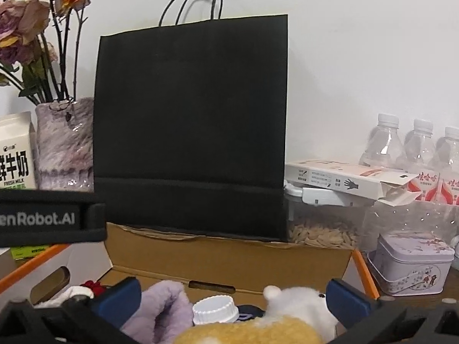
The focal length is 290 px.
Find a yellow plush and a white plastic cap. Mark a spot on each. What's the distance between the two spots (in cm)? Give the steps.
Yellow plush: pixel (298, 322), depth ≈ 15.8 cm
White plastic cap: pixel (213, 309), depth ≈ 23.5 cm
Gap in the image plane ≈ 5.9 cm
Depth gap = 23.5 − 15.8 = 7.7 cm
Distance = √(gap in the image plane² + depth gap²) = √(5.9² + 7.7²) = 9.7 cm
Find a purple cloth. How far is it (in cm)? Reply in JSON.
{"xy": [164, 314], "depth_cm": 22.3}
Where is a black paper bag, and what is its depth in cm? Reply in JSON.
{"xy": [190, 119], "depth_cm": 31.6}
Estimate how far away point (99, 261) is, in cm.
34.4
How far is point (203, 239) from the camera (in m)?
0.325
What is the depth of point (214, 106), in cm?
30.5
